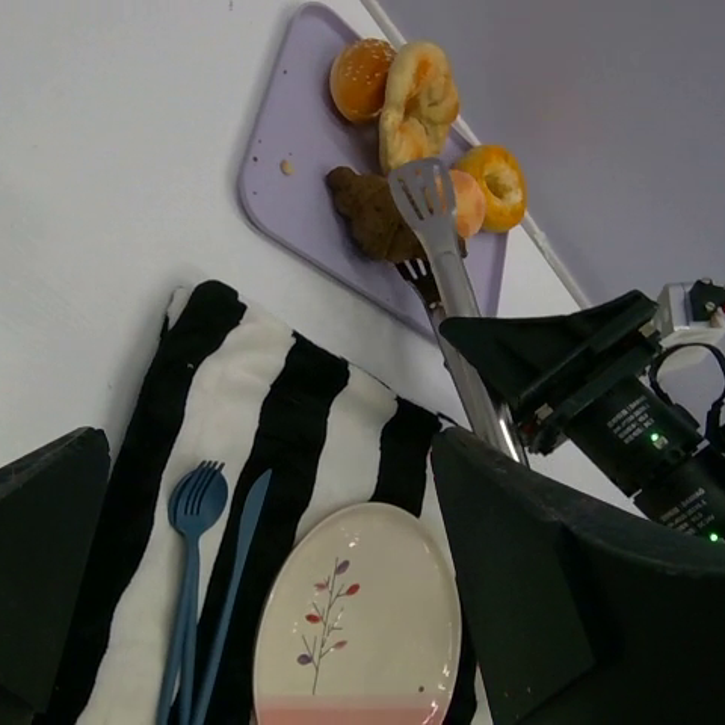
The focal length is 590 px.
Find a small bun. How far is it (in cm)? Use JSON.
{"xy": [360, 68], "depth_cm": 46.8}
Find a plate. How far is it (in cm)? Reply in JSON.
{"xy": [360, 630], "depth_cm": 43.8}
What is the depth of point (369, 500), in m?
0.46
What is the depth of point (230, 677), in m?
0.37
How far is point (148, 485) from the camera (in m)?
0.35
